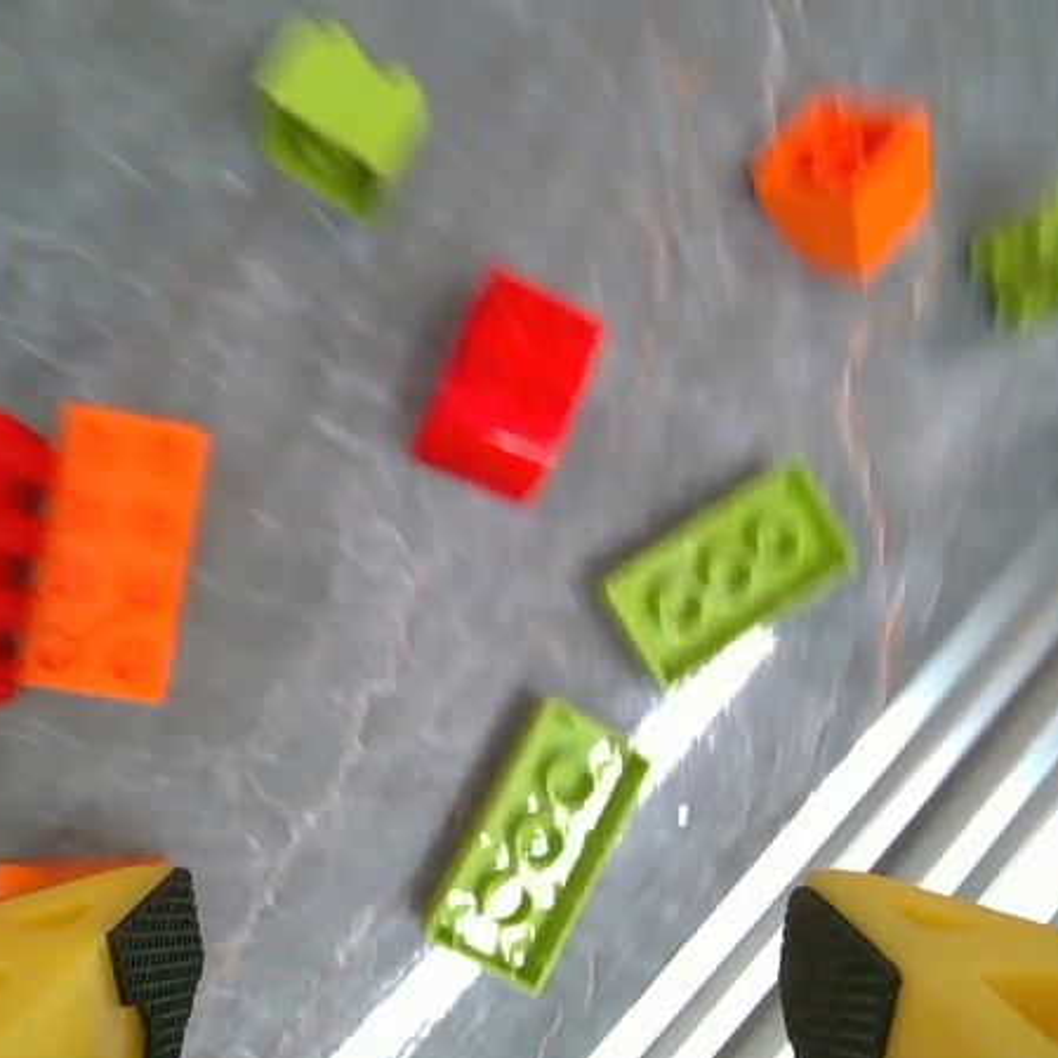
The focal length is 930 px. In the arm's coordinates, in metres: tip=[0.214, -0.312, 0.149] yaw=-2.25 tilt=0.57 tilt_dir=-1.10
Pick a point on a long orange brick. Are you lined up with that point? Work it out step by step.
Long orange brick: at (109, 578)
Going straight down, the gripper lands at: (356, 744)
Offset right in the picture ≈ -0.056 m
Offset up in the picture ≈ 0.041 m
Picture right, in the arm's axes = (cos(yaw), sin(yaw)) = (cos(-2.25), sin(-2.25)) = (-0.628, -0.778)
Picture up, in the arm's axes = (-sin(yaw), cos(yaw)) = (0.778, -0.628)
Move = offset right × picture right + offset up × picture up = -0.056 × (-0.628, -0.778) + 0.041 × (0.778, -0.628) = (0.067, 0.018) m
Goal = tip + move = (0.214, -0.312) + (0.067, 0.018) = (0.281, -0.294) m
Length of the move = √(0.067² + 0.018²) = 0.069 m
Lined up (within 0.02 m)? 0.069 ≥ 0.02, so no
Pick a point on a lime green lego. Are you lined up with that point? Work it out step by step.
Lime green lego: at (524, 873)
Going straight down, the gripper lands at: (356, 744)
Offset right in the picture ≈ 0.040 m
Offset up in the picture ≈ -0.031 m
Picture right, in the arm's axes = (cos(yaw), sin(yaw)) = (cos(-2.25), sin(-2.25)) = (-0.628, -0.778)
Picture up, in the arm's axes = (-sin(yaw), cos(yaw)) = (0.778, -0.628)
Move = offset right × picture right + offset up × picture up = 0.040 × (-0.628, -0.778) + (-0.031) × (0.778, -0.628) = (-0.049, -0.012) m
Goal = tip + move = (0.214, -0.312) + (-0.049, -0.012) = (0.165, -0.324) m
Length of the move = √((-0.049)² + (-0.012)²) = 0.050 m
Lined up (within 0.02 m)? 0.050 ≥ 0.02, so no
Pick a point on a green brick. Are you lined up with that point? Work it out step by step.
Green brick: at (755, 554)
Going straight down, the gripper lands at: (356, 744)
Offset right in the picture ≈ 0.101 m
Offset up in the picture ≈ 0.047 m
Picture right, in the arm's axes = (cos(yaw), sin(yaw)) = (cos(-2.25), sin(-2.25)) = (-0.628, -0.778)
Picture up, in the arm's axes = (-sin(yaw), cos(yaw)) = (0.778, -0.628)
Move = offset right × picture right + offset up × picture up = 0.101 × (-0.628, -0.778) + 0.047 × (0.778, -0.628) = (-0.027, -0.108) m
Goal = tip + move = (0.214, -0.312) + (-0.027, -0.108) = (0.187, -0.420) m
Length of the move = √((-0.027)² + (-0.108)²) = 0.111 m
Lined up (within 0.02 m)? 0.111 ≥ 0.02, so no
